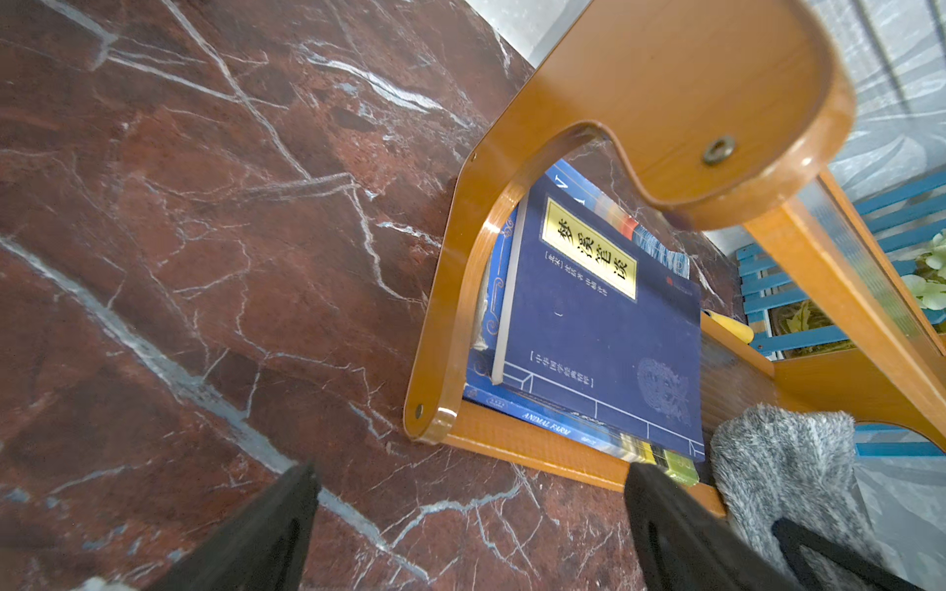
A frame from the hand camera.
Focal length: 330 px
Project the fingertip-to-fluffy grey cloth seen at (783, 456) vector onto the approach axis: how long is it?
Options: 5.8 cm | 11.6 cm
11.6 cm
Is the fluffy grey cloth positioned to the left or right of the gripper in this frame?
Options: left | right
right
